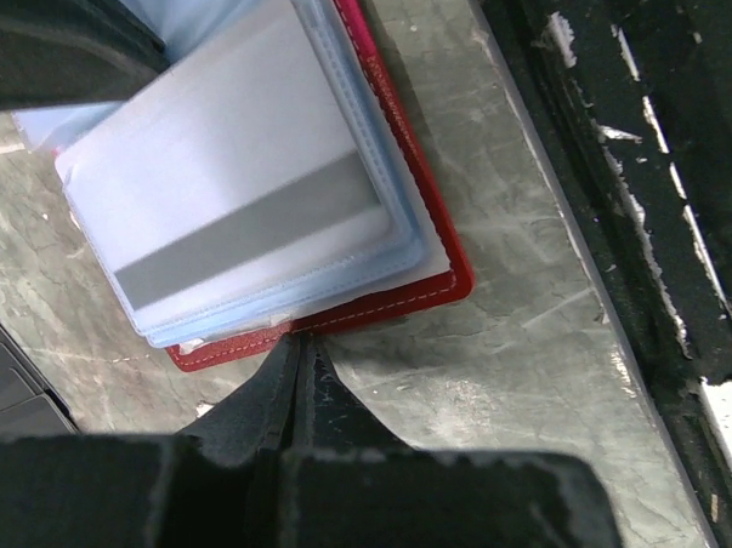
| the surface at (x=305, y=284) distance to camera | 124 mm |
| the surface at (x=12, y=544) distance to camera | 28 mm |
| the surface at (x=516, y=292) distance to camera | 125 mm |
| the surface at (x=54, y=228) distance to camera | 171 mm |
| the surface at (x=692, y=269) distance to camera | 110 mm |
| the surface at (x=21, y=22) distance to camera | 86 mm |
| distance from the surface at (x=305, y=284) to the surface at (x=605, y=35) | 78 mm |
